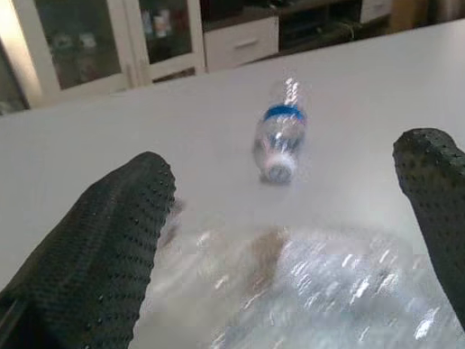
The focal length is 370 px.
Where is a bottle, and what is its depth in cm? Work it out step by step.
Position in the image: (281, 129)
Edge pixels: (259, 124), (303, 135)
Size in the image = √((303 - 259)² + (135 - 124)²) = 45 px
Real size ≈ 5.1 cm
Depth = focal length · real size / size in the image = 370 · 5.1 / 45 = 41.9 cm
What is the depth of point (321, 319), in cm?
19.0
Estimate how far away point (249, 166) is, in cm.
39.7
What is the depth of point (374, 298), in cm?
20.4
